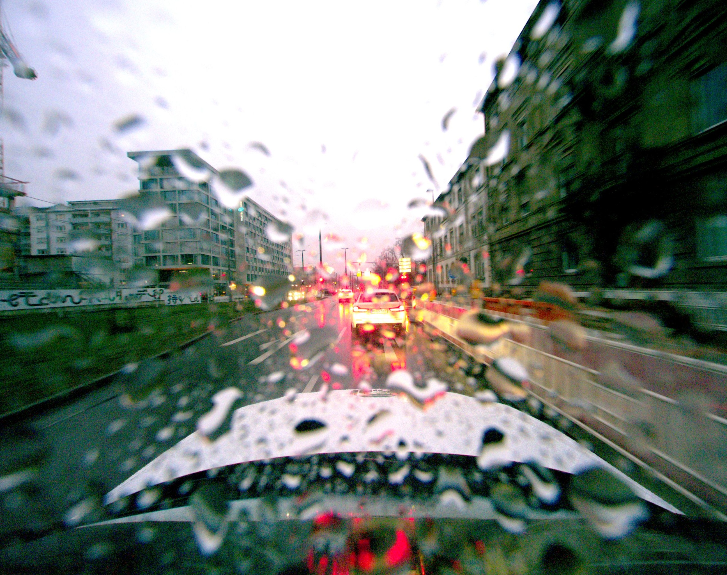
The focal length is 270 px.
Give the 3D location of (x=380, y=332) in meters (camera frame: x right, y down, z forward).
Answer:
(0.36, 1.37, 8.11)

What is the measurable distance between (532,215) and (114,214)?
20561 millimetres

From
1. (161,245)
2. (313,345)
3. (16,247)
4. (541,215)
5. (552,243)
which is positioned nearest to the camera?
(313,345)

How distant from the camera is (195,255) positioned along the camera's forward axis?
65634mm

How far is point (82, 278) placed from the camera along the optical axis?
152ft

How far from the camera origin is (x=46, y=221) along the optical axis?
70.4 m

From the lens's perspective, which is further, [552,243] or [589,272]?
[552,243]

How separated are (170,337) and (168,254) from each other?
234 ft

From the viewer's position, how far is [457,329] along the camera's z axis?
19.8 ft

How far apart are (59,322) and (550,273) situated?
103 feet

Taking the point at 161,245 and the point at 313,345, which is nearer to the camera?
the point at 313,345

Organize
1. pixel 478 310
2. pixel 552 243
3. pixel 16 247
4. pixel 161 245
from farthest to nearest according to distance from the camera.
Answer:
1. pixel 161 245
2. pixel 16 247
3. pixel 552 243
4. pixel 478 310

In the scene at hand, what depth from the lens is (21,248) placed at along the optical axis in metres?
34.6

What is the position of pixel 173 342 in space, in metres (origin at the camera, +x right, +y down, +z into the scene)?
(-5.38, 1.55, 7.49)

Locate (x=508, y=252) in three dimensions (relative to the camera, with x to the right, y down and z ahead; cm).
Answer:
(968, -225, 1884)

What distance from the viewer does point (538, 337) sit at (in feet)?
10.9

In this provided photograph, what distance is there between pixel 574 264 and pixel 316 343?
1313 centimetres

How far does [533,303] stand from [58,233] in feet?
352

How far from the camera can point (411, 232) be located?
41690mm

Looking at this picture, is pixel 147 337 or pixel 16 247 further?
pixel 16 247

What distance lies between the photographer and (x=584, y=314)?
4.29m

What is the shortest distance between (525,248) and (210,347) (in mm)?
17337

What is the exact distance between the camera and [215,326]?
1053 cm
